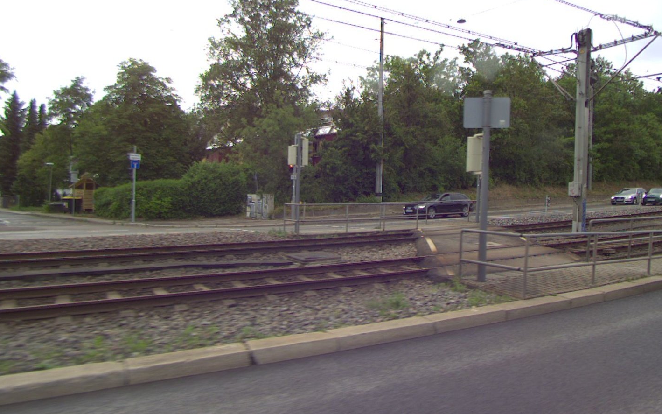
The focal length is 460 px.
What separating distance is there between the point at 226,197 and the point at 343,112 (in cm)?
1003

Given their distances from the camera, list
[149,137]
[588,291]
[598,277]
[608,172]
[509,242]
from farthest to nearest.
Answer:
[608,172]
[149,137]
[509,242]
[598,277]
[588,291]

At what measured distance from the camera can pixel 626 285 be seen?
7.74 meters

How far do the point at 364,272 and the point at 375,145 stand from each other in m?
22.1

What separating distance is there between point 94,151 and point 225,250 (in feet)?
90.5

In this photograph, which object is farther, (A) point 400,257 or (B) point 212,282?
(A) point 400,257

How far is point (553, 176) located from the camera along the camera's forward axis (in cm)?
4328

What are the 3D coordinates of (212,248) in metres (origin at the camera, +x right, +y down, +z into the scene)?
(-2.71, 0.91, 10.55)

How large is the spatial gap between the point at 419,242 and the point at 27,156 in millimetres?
51208

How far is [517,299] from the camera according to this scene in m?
6.37

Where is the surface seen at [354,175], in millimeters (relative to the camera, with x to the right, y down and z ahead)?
(1563, -1953, 29948)

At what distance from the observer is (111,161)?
112ft

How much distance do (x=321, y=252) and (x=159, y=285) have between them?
394 centimetres

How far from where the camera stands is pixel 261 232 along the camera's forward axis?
14.0 m

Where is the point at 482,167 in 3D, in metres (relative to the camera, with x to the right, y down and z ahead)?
(2.52, -0.63, 7.63)

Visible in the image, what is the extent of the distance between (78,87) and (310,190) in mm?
25853

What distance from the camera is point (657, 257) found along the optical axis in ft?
22.1

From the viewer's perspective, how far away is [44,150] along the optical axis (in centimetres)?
4926

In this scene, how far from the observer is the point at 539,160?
135ft

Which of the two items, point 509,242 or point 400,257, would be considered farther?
point 509,242

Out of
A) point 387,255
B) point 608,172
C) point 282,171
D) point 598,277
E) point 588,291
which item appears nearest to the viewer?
point 588,291

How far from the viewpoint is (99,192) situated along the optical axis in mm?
30446

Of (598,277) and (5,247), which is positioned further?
(5,247)
